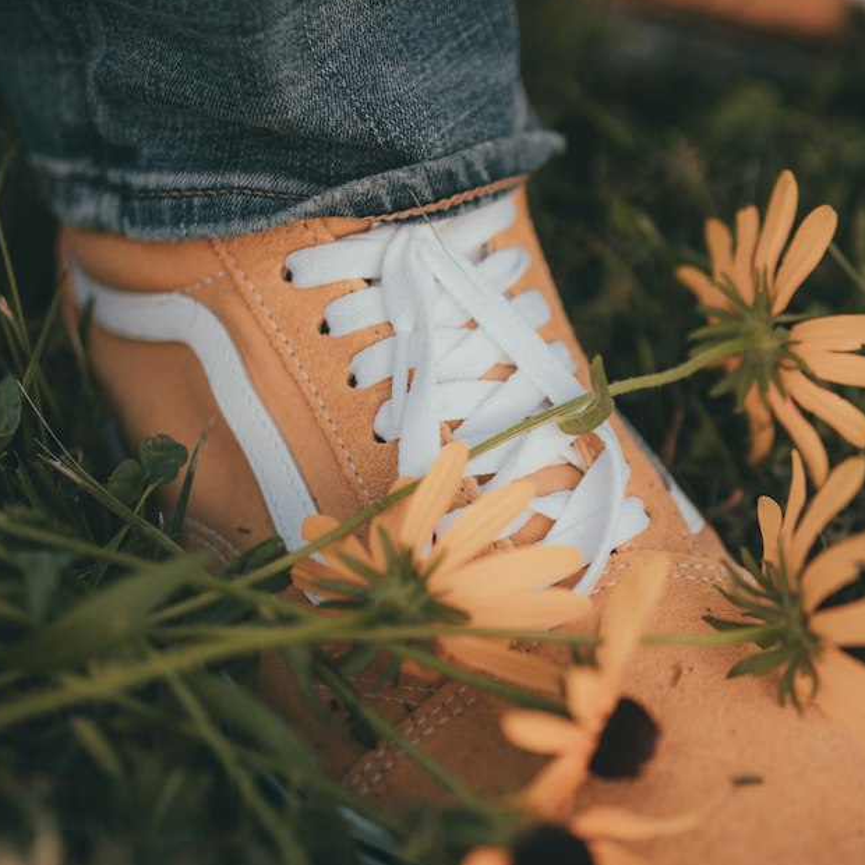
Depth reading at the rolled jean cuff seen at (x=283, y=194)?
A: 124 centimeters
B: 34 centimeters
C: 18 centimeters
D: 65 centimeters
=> B
